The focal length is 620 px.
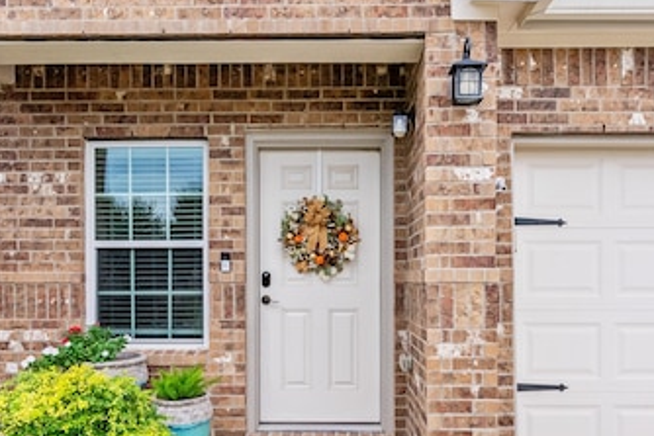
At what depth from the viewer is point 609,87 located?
4.12 meters

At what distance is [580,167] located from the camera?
4.21 m

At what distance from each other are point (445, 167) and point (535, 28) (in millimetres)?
1154

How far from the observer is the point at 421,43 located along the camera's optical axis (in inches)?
150

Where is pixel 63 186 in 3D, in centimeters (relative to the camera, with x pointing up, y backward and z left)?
(21, -458, 191)

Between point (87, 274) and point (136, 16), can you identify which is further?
point (87, 274)

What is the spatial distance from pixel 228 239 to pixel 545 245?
2226 mm

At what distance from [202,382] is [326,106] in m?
2.14

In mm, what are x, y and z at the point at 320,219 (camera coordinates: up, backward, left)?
(-25, -4611, 49)

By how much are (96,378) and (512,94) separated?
9.92ft

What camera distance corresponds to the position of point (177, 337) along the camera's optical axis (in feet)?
15.1

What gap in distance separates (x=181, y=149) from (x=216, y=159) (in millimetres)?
304

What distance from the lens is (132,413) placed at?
2788 mm

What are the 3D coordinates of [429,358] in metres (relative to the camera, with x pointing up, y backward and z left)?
(-0.82, -3.52, -0.59)

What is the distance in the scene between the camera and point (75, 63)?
4288mm

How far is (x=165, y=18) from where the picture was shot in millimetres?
3725

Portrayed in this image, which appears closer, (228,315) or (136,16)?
(136,16)

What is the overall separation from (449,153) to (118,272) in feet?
8.53

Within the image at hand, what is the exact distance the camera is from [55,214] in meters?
4.56

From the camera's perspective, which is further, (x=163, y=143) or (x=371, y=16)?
(x=163, y=143)

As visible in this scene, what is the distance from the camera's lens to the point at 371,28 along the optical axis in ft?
12.2
